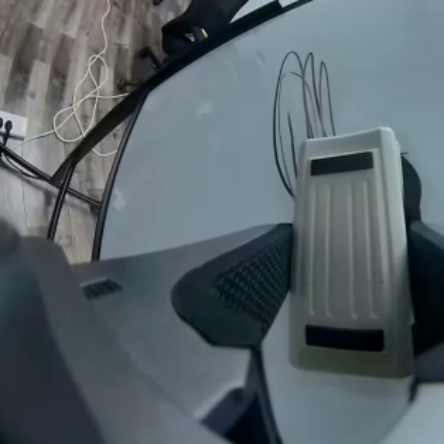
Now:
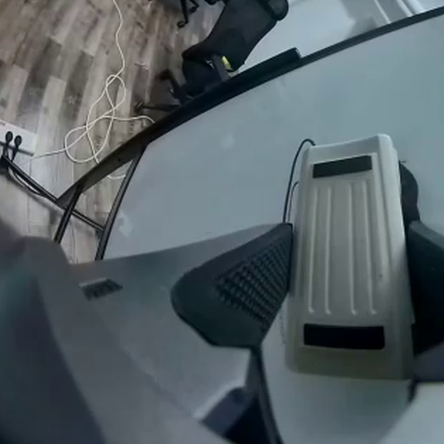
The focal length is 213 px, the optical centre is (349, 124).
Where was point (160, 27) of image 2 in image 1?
[136, 6]
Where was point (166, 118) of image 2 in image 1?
[165, 68]
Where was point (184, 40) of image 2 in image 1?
[160, 17]
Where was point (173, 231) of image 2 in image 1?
[184, 132]
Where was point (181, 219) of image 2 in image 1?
[191, 122]
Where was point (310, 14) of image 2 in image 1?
out of view
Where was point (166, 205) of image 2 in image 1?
[175, 121]
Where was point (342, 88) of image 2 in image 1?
[314, 22]
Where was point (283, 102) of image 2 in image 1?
[269, 36]
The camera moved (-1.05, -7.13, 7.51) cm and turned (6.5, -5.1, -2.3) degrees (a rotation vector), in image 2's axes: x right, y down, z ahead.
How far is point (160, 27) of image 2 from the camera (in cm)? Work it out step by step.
Same point in image 1: (136, 6)
Lens distortion: too large to triangulate
Depth ≈ 127.8 cm
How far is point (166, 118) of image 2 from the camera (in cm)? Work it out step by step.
Same point in image 1: (165, 68)
Lens distortion: too large to triangulate
Depth ≈ 29.8 cm
